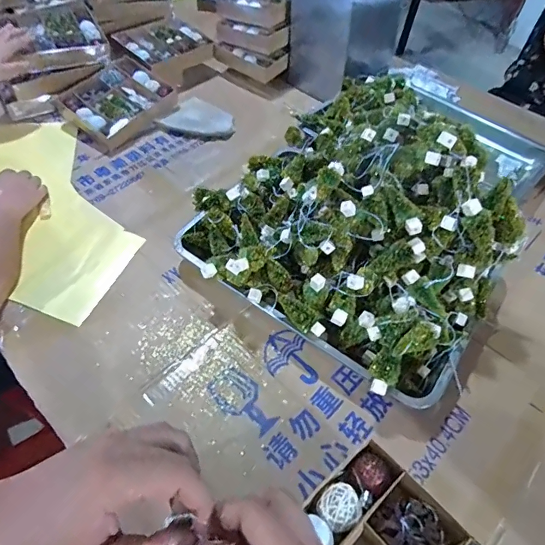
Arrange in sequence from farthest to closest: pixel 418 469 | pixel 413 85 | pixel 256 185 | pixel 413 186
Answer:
pixel 413 85, pixel 256 185, pixel 413 186, pixel 418 469

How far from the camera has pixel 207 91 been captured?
1.075 meters

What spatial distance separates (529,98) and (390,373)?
1.004 metres

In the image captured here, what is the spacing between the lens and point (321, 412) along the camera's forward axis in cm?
56.7

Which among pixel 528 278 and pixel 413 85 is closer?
pixel 528 278

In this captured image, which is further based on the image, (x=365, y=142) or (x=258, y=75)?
(x=258, y=75)

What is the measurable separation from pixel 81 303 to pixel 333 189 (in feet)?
1.359

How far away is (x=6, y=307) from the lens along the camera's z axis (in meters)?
0.623

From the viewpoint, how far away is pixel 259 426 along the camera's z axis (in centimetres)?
54.7

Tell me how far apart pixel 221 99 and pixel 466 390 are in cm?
90.4

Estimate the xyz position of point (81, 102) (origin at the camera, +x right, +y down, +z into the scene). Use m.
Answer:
(-0.416, -0.368, 0.884)

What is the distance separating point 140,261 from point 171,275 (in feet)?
0.193

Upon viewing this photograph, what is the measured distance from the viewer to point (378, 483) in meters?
0.405

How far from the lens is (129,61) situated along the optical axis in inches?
36.91

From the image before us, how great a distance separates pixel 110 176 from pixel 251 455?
59.8 centimetres

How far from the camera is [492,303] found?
2.227ft

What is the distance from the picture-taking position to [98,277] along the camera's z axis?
66.6 centimetres

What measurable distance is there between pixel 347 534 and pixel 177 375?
296 mm

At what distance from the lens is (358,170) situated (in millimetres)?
623

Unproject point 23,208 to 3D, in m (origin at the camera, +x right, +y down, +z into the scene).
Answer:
(-0.439, -0.113, 0.720)

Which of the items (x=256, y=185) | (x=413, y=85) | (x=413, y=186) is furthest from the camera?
(x=413, y=85)

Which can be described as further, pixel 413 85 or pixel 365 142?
pixel 413 85

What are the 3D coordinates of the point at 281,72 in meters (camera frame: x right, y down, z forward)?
(0.022, -0.495, 1.027)
